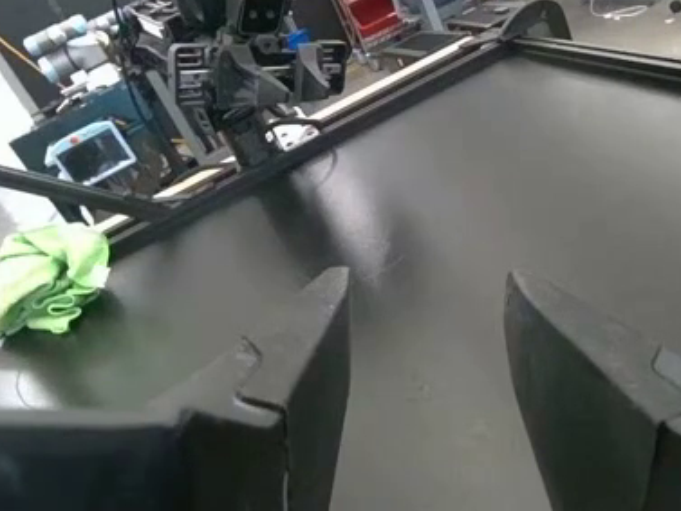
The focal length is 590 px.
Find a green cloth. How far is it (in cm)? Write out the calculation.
Location: (53, 269)
Edge pixels: (42, 227), (47, 332)
Size in pixels = √((47 − 42)² + (332 − 227)²) = 105 px
True size ≈ 11.6 cm
Distance from the camera = focal length × true size / size in pixels = 590 × 11.6 / 105 = 65.2 cm
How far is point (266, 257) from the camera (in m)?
0.58
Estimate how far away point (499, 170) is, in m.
0.53
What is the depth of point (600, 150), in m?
0.49
